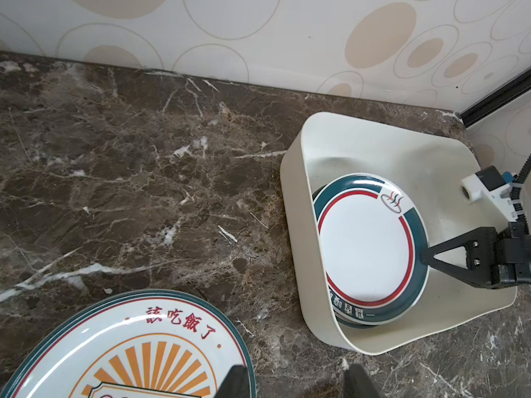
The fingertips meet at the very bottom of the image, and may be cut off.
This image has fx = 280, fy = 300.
TCP vertical move in camera frame for the white plate at (x=105, y=397) - down
the white plate at (x=105, y=397) along-axis offset from fingertips - 8cm
the white plate at (x=105, y=397) left-right offset relative to the gripper - left 15cm
